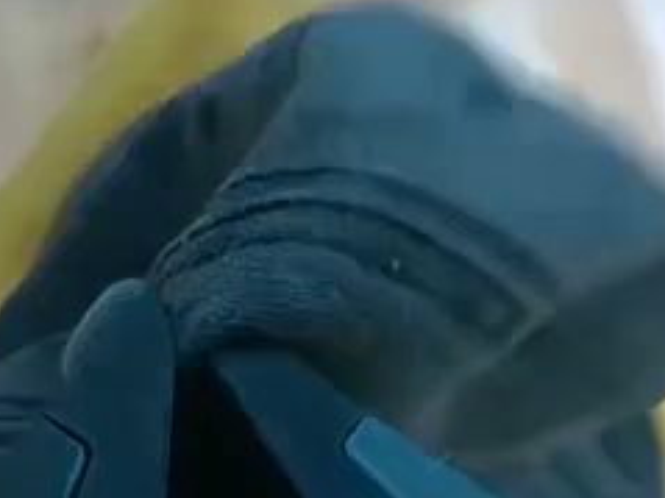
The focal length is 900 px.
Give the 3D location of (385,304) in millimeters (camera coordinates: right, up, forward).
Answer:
(5, -6, 104)

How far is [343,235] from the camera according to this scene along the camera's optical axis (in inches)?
4.14

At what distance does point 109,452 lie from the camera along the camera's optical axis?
0.068 m

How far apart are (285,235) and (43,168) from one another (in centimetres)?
27.1

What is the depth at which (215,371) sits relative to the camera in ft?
0.288

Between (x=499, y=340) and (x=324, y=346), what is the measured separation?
25 millimetres

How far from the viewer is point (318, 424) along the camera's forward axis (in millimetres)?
77

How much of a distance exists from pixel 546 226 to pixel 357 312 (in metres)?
0.027

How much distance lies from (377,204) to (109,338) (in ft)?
0.114

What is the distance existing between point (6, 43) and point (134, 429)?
330mm

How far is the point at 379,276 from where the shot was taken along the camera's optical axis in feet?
0.343

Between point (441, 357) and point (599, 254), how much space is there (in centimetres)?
2.6

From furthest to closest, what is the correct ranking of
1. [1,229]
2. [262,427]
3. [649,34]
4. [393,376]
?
[649,34]
[1,229]
[393,376]
[262,427]

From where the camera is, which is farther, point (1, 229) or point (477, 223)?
point (1, 229)

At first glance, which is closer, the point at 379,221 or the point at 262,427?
the point at 262,427

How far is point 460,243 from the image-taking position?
108 millimetres

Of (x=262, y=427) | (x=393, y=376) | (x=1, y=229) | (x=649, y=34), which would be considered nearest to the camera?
(x=262, y=427)

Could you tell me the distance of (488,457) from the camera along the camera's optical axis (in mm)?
135

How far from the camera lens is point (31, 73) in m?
0.363

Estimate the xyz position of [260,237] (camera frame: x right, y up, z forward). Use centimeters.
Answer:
(-0.8, 0.1, 10.3)

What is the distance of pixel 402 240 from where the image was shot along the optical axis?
0.107m

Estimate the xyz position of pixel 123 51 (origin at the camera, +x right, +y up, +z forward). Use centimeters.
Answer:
(-8.4, 8.0, 35.9)

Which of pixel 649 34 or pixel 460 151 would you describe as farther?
pixel 649 34
